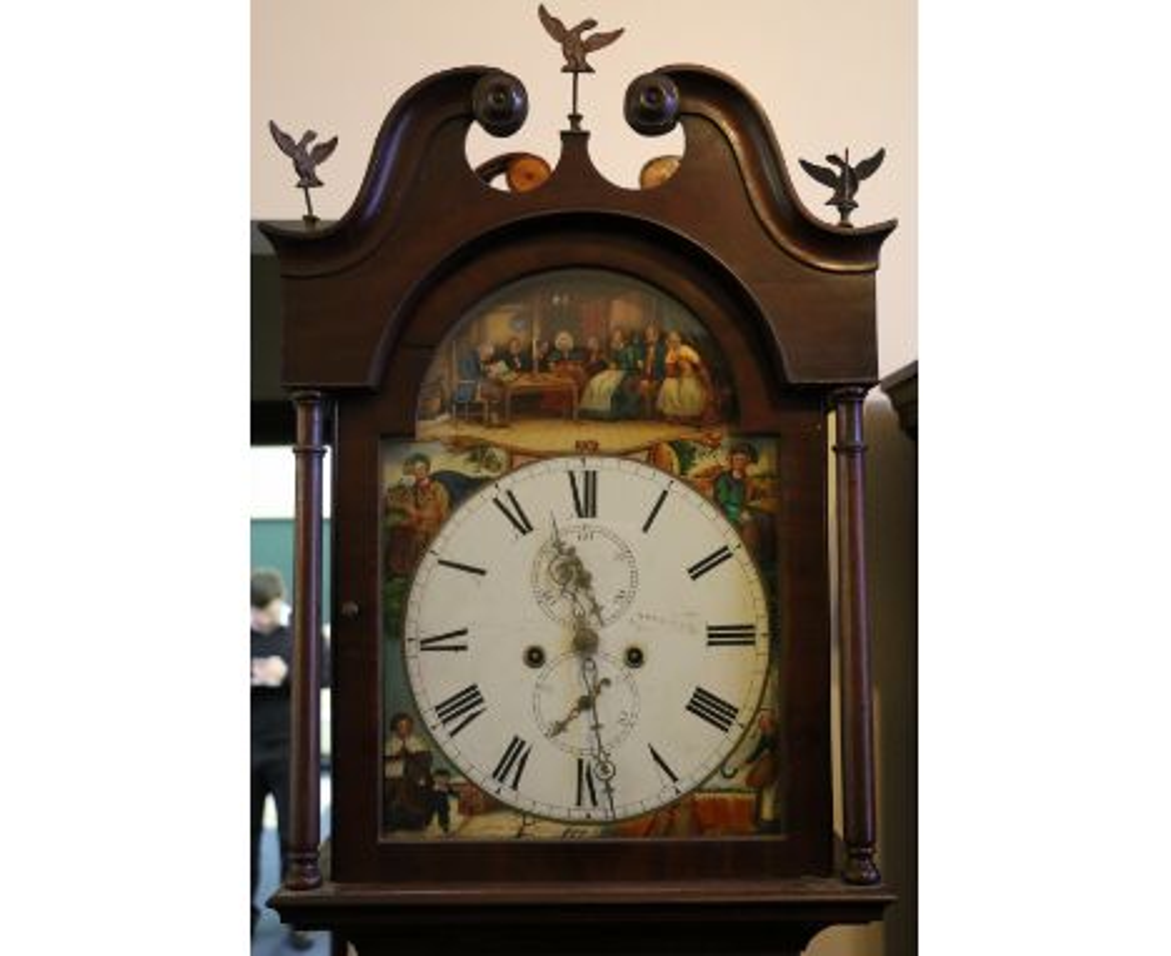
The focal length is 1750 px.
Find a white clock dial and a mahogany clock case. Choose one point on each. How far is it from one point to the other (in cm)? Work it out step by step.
White clock dial: pixel (586, 639), depth ~ 153.9 cm
Mahogany clock case: pixel (491, 249), depth ~ 154.6 cm
Difference in the image plane ~ 35.5 cm
Depth difference = 154.6 - 153.9 = 0.7 cm
Straight-line distance = sqrt(difference in the image plane**2 + depth difference**2) = sqrt(35.5**2 + 0.7**2) = 35.5 cm
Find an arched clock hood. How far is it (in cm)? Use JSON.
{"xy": [579, 206], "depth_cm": 153.1}
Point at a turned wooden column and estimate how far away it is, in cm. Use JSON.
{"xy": [306, 646], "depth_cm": 151.8}
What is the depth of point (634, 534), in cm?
154.9
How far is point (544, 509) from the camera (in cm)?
154.8
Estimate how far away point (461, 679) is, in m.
1.534
